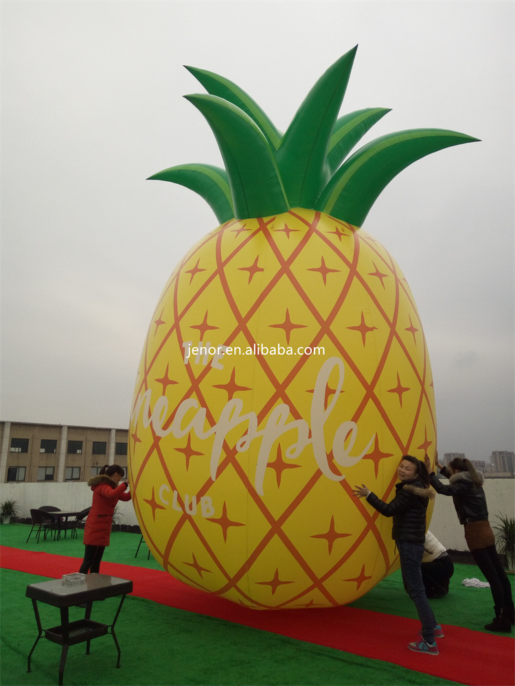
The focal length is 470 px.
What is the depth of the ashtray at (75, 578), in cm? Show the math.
Edge pixels: (61, 580), (85, 578)
Actual size ~ 21.6 cm
Size in the image = sqrt((85 - 61)**2 + (580 - 578)**2) = 24 px
Distance from the camera = focal length * actual size / size in the image = 470 * 21.6 / 24 = 423.0 cm
